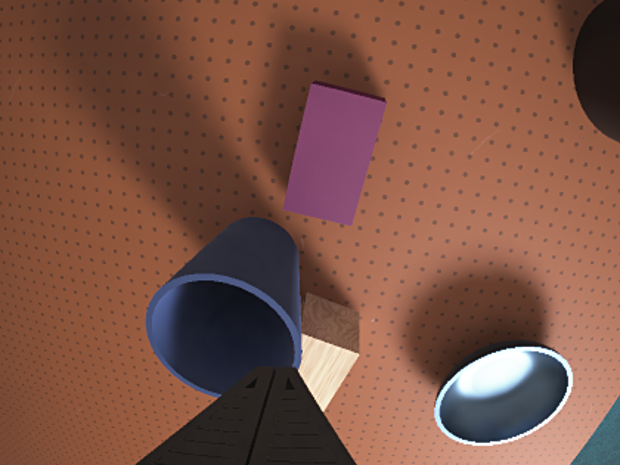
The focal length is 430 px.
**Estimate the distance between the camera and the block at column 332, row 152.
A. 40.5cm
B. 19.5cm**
B

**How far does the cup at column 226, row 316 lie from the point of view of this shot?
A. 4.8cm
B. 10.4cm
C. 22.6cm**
C

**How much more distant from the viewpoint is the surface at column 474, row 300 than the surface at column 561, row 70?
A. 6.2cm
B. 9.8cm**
A

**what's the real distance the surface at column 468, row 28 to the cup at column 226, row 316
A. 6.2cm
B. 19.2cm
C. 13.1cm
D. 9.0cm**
B

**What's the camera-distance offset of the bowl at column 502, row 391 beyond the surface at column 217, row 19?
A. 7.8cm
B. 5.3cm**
A

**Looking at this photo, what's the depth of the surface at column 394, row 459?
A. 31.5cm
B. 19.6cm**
A

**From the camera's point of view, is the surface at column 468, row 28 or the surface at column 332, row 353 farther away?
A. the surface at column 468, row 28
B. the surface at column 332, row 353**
B

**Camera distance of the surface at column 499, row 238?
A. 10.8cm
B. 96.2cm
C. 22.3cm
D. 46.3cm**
C

